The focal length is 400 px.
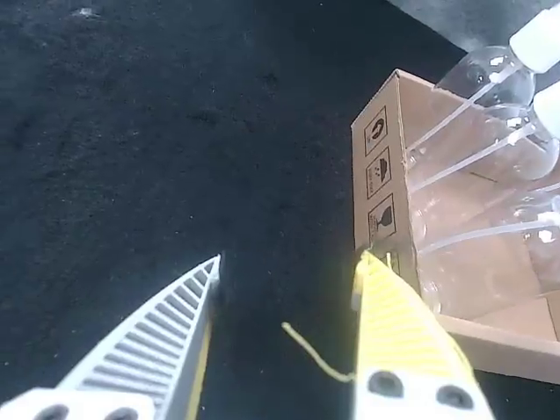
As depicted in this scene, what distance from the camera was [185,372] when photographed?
84 millimetres

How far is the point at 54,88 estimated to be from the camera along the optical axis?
20.8 centimetres

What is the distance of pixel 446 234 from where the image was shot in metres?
0.265

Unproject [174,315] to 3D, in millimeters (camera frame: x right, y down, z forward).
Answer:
(-26, 26, 98)

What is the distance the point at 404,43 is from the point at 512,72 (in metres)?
0.202

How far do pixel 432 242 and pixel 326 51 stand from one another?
0.170 meters

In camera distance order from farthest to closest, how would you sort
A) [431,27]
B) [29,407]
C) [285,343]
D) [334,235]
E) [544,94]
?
[431,27] → [334,235] → [285,343] → [544,94] → [29,407]

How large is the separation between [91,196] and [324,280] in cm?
12.5

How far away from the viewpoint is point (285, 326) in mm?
196

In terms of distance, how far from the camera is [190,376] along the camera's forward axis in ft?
0.288

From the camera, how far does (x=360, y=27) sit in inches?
14.07

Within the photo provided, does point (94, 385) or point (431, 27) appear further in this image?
point (431, 27)

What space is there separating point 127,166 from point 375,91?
206 mm

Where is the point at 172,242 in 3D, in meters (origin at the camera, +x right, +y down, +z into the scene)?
(-0.052, 0.016, 0.194)

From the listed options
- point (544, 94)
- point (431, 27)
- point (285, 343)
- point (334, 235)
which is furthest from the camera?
point (431, 27)

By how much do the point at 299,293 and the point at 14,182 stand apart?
0.472 ft

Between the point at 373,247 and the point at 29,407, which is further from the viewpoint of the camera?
the point at 373,247

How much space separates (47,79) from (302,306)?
179 mm

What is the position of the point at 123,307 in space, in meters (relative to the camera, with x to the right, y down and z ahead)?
(-0.067, 0.042, 0.172)

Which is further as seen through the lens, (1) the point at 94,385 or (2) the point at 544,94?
(2) the point at 544,94

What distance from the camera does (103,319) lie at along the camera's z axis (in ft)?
0.546

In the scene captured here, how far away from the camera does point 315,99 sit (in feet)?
0.938

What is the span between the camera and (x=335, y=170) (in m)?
0.259
